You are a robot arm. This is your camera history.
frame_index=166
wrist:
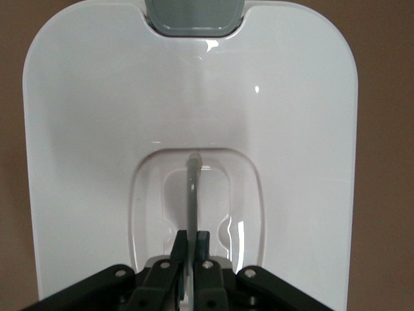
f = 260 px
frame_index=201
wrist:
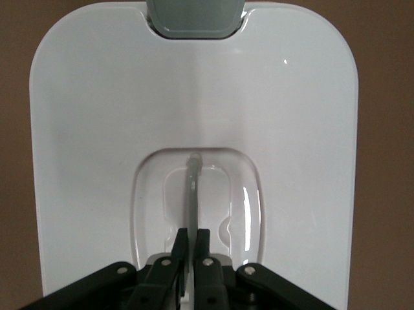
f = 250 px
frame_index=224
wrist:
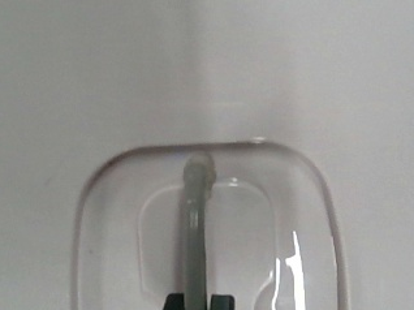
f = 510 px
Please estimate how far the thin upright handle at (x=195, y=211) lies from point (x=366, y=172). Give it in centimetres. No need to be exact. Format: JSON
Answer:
{"result_cm": 8}
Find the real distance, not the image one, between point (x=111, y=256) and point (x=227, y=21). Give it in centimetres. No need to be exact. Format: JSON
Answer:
{"result_cm": 12}
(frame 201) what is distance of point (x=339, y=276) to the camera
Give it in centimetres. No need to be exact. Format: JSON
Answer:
{"result_cm": 21}
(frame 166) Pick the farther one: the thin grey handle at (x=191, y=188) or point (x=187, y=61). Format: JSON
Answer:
{"result": "point (x=187, y=61)"}
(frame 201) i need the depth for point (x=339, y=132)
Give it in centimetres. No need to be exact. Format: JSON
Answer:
{"result_cm": 19}
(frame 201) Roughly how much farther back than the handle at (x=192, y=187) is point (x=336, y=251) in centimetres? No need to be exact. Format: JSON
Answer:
{"result_cm": 3}
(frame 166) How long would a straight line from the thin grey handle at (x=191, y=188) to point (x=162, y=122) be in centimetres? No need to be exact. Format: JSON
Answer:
{"result_cm": 6}
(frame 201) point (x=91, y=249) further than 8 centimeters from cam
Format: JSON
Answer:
{"result": true}
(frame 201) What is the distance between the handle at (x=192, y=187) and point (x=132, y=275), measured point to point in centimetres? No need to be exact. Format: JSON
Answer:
{"result_cm": 8}
